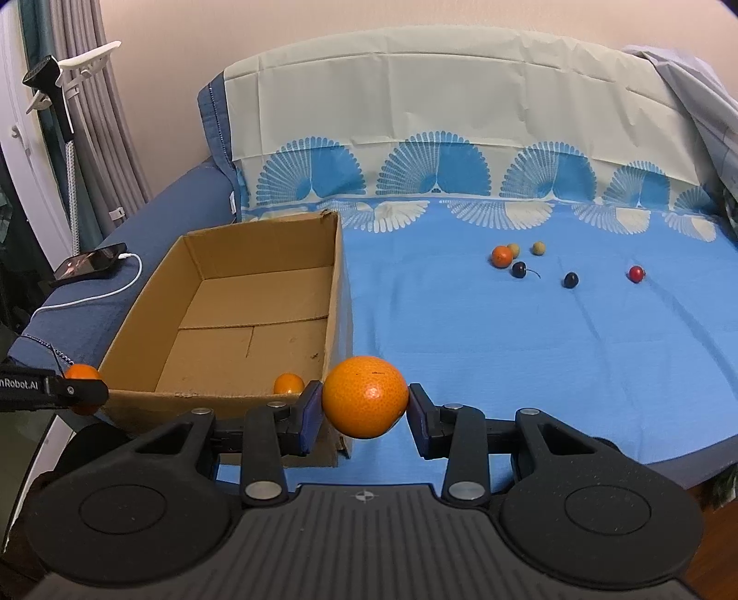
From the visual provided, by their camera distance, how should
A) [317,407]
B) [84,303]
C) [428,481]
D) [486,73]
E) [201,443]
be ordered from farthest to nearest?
1. [486,73]
2. [84,303]
3. [428,481]
4. [317,407]
5. [201,443]

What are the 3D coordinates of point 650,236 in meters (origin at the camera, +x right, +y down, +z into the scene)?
(0.679, -0.173, 0.604)

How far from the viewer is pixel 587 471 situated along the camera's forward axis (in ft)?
0.182

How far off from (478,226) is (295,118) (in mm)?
486

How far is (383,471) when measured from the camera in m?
0.342

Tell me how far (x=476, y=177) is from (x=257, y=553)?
0.843m

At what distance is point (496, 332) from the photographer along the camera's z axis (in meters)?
0.472

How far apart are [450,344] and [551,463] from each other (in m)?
0.414

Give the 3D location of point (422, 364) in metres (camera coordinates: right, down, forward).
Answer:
(0.074, 0.072, 0.447)

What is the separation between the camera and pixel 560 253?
59.2cm

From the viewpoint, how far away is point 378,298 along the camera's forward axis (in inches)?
22.17

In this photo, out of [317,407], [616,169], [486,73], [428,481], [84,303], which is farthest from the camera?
[616,169]

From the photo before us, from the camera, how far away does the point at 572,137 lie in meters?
0.661

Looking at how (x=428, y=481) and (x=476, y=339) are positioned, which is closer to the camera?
(x=428, y=481)

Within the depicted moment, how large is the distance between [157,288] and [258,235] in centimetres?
18.9

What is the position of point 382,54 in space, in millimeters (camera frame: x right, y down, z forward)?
(36, -575, 625)

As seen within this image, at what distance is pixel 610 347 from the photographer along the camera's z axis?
414mm

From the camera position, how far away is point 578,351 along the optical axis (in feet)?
1.380

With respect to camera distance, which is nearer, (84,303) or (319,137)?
(84,303)

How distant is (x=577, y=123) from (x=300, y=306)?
0.774m

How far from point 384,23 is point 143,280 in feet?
2.716

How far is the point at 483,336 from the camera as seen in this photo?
47.0 centimetres

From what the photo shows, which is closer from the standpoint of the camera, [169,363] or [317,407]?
[317,407]
